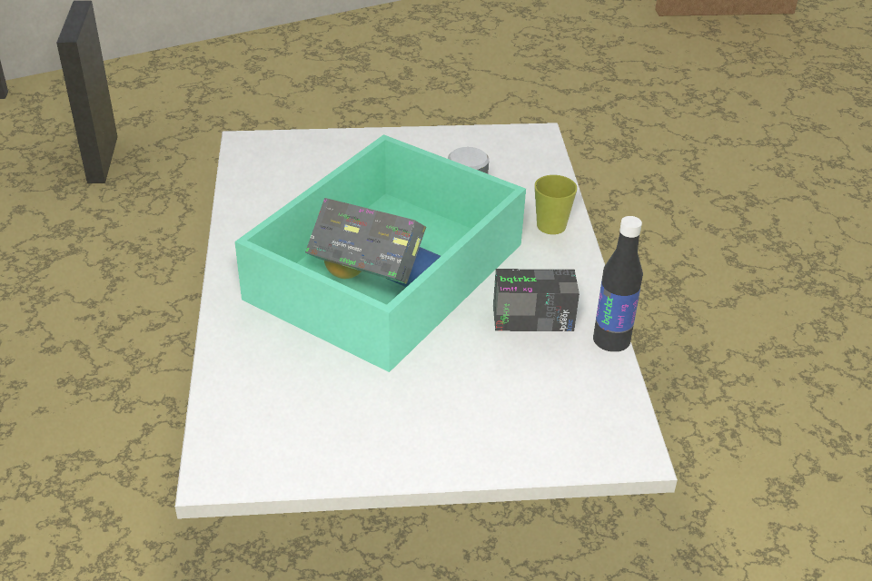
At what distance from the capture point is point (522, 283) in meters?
1.708

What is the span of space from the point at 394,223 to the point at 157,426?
1.101 meters

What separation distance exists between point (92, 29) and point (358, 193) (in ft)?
5.353

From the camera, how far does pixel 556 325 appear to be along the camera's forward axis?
173.3cm

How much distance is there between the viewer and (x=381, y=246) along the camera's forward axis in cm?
169.2

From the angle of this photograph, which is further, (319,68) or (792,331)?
(319,68)

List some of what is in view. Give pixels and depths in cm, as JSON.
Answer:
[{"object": "bottle", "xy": [619, 290], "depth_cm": 162.9}]

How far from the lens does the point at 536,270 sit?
1736mm

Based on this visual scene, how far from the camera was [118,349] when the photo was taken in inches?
107.25

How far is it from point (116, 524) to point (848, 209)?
2287mm

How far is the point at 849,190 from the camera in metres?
3.359

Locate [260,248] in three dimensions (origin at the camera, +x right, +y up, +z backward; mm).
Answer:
(-276, 66, -1697)

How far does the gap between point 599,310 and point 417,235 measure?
0.306 metres

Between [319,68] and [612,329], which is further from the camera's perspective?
[319,68]

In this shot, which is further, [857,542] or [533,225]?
[857,542]

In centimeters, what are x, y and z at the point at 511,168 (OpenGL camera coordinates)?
(14.8, 23.8, -211.1)

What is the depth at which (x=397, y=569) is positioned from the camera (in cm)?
222.9

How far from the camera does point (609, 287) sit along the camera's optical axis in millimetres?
1635
